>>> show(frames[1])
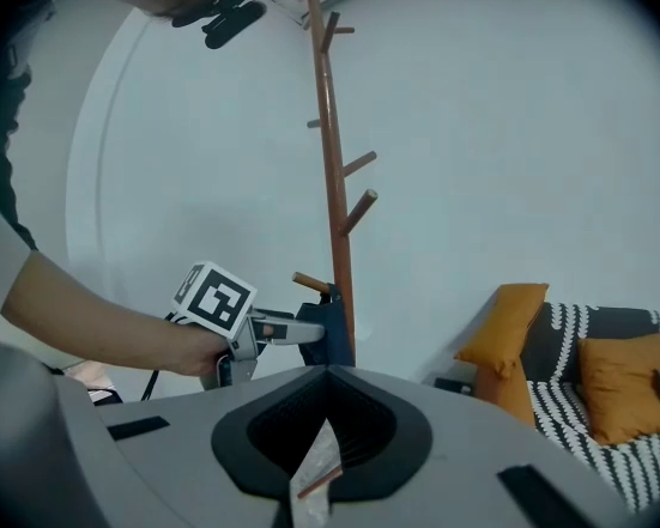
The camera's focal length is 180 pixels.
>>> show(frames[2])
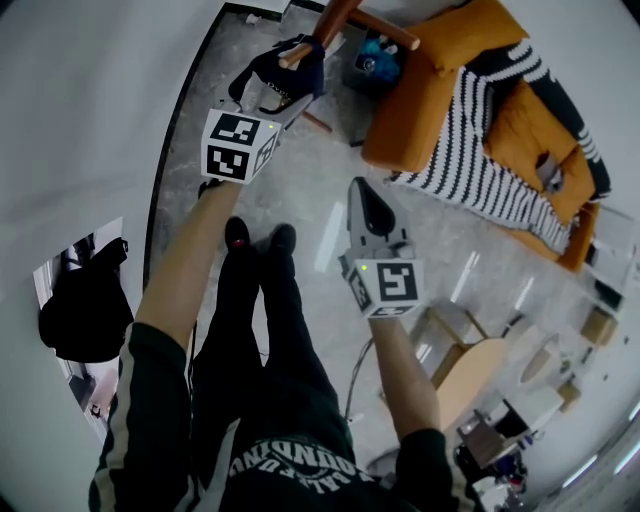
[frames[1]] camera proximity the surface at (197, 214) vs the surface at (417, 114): The surface at (197, 214)
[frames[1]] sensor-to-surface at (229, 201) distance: 493 mm
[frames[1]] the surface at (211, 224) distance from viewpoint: 464 mm
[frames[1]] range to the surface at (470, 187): 477 mm
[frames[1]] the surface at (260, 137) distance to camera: 534 mm
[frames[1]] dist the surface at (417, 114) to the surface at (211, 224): 791 mm
